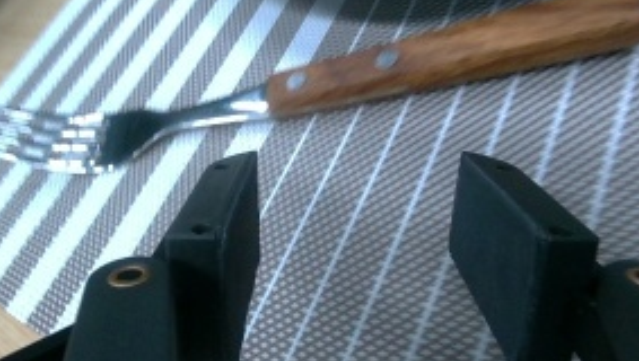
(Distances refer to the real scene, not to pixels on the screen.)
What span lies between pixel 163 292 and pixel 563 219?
0.186ft

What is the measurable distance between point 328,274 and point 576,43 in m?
0.083

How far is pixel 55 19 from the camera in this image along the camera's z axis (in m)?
0.232

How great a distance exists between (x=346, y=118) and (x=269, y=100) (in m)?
0.024

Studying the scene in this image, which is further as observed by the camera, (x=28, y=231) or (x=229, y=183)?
(x=28, y=231)

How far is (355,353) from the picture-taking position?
0.362ft

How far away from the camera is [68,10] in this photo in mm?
233

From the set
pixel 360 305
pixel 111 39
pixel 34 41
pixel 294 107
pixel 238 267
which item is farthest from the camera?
pixel 34 41

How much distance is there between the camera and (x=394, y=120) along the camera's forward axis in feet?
0.450

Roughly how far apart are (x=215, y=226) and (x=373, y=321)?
54mm

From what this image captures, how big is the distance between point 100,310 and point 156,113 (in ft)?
0.386

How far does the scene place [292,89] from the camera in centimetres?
14.2

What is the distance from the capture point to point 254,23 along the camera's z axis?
17.8 centimetres

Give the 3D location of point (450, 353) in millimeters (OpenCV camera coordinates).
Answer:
(27, 36, 104)

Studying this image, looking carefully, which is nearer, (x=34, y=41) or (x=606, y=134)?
(x=606, y=134)

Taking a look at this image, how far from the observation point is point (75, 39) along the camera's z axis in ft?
0.710

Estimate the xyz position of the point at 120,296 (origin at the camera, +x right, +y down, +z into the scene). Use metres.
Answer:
(-0.026, 0.015, 0.064)

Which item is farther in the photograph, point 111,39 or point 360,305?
point 111,39

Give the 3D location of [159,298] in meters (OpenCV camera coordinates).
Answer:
(-0.021, 0.015, 0.064)

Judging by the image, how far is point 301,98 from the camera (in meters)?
0.141

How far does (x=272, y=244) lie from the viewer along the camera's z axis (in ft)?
0.430

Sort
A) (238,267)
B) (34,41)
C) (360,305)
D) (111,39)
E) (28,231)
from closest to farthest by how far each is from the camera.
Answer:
(238,267) → (360,305) → (28,231) → (111,39) → (34,41)

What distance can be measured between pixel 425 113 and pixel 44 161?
14.1 cm
